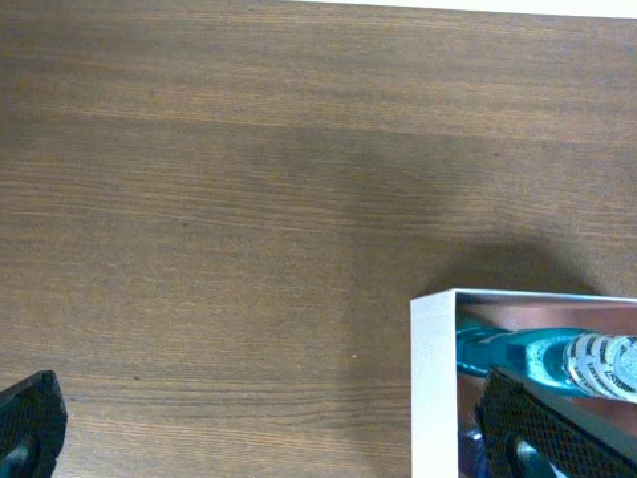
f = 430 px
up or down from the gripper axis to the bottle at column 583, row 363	Down
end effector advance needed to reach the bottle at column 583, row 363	9.8 cm
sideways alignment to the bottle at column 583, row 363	Right 15.8 cm
